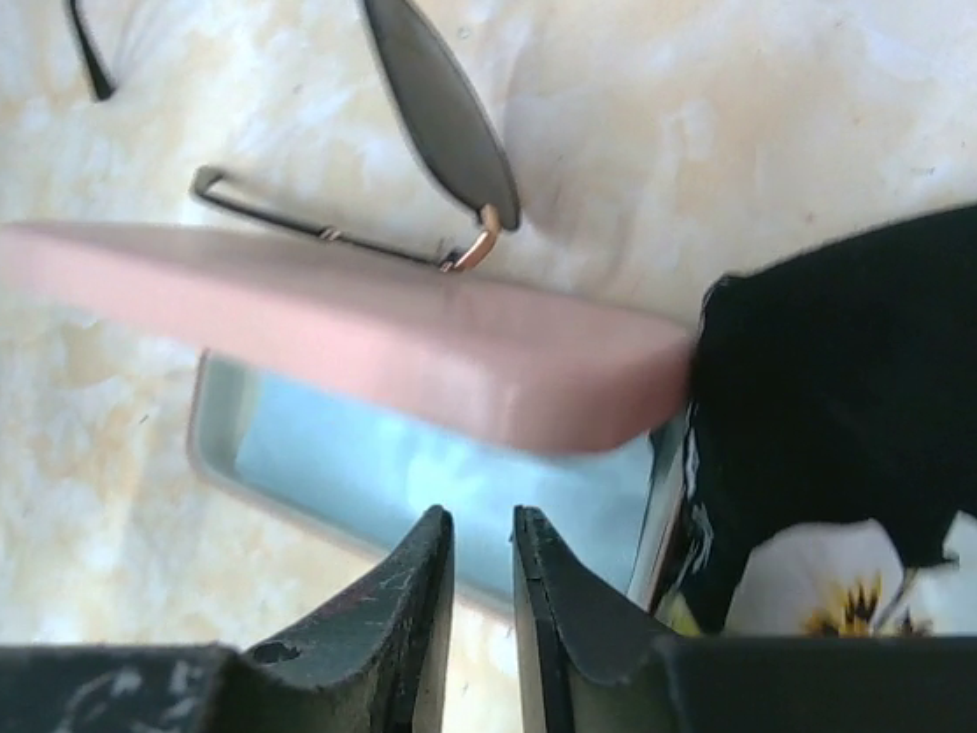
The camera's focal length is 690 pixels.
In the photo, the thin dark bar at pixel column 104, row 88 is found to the left of the gripper.
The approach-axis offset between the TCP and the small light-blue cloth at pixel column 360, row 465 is 0.05 m.
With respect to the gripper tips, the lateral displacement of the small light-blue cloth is 0.04 m left.
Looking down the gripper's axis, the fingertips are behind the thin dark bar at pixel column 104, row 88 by 0.19 m.
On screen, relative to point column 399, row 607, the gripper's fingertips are higher.
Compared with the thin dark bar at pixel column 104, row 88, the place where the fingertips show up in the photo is lower.
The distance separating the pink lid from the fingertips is 0.06 m.
